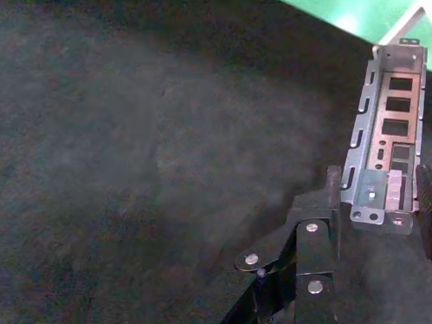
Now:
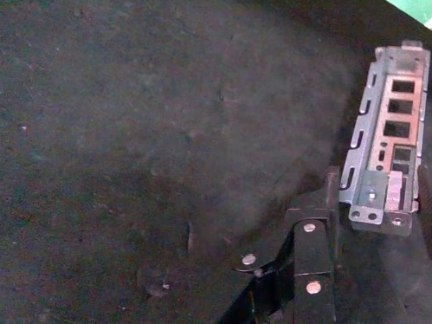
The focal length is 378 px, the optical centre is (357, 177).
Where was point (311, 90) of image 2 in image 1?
[259, 135]
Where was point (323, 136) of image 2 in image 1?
[276, 182]
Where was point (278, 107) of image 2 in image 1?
[223, 160]
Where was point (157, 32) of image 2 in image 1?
[79, 100]
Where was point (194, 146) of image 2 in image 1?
[129, 220]
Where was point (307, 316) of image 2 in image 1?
on the gripper
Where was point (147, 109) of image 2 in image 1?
[72, 188]
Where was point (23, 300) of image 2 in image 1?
out of view
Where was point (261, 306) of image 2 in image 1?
on the gripper
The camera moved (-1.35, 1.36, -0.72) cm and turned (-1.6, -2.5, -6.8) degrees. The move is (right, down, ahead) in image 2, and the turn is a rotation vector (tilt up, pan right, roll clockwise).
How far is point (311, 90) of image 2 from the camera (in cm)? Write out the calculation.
Match in image 1: (259, 135)
Lens distortion: small
Without the rotation = (259, 135) rotated by (1.6, 2.5, 6.8) degrees = (282, 114)
Disparity in x = 282 - 311 = -29 px
Pixels from centre = 282 - 357 = -75 px
Depth = (focal length * move right - pixels from centre * move ahead) / disparity = (378 * (-1.35) - (-75) * (-0.72)) / (-29) = (-510.3 - 54) / (-29) = -564.3 / (-29) = 19.5 cm
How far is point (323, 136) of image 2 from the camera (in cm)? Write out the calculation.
Match in image 1: (276, 182)
Lens distortion: small
Without the rotation = (276, 182) rotated by (1.6, 2.5, 6.8) degrees = (294, 163)
Disparity in x = 294 - 323 = -29 px
Pixels from centre = 294 - 357 = -63 px
Depth = (focal length * move right - pixels from centre * move ahead) / disparity = (378 * (-1.35) - (-63) * (-0.72)) / (-29) = (-510.3 - 45.36) / (-29) = -555.66 / (-29) = 19.2 cm
